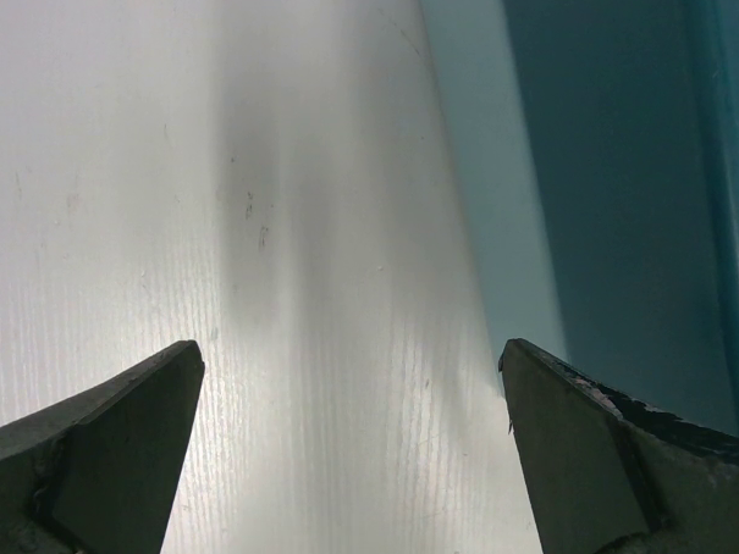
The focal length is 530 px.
[request] Which would the camera see as farther away: point (175, 413) or point (411, 532)?
[A] point (175, 413)
[B] point (411, 532)
[reply] B
[request] From where this photo was taken, how far away is point (402, 51)?
[A] 25.1 cm
[B] 39.8 cm
[reply] A
[request] Who's farther from the camera here, point (579, 410) or point (423, 374)?
[A] point (423, 374)
[B] point (579, 410)
[reply] A
[request] Of the two, point (687, 500) and point (643, 413), which one is farther back?
[A] point (643, 413)
[B] point (687, 500)
[reply] A
